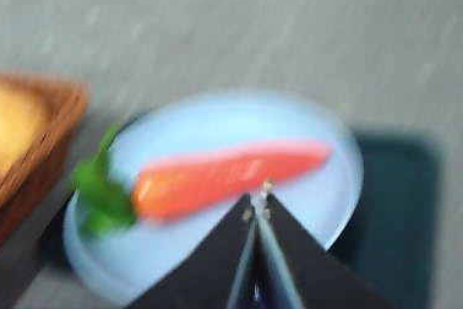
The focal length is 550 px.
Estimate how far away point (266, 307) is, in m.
0.112
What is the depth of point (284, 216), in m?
0.114
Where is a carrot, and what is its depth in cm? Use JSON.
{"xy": [178, 185], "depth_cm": 37.1}
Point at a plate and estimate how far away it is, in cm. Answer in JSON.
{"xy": [120, 263], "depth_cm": 36.3}
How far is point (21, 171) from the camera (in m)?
0.373
